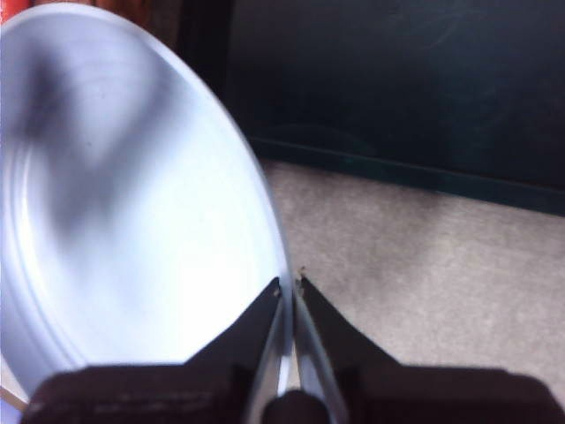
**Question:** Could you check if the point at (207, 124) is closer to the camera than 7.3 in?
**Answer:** yes

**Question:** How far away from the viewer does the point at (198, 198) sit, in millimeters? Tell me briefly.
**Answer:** The point at (198, 198) lies at roughly 155 mm from the camera.

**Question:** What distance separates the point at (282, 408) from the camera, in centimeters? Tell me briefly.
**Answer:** In camera coordinates, the point at (282, 408) has a depth of 6.9 cm.

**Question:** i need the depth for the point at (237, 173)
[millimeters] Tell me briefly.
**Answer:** In this image, the depth of the point at (237, 173) is roughly 140 mm.

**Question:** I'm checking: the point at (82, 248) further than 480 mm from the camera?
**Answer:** no

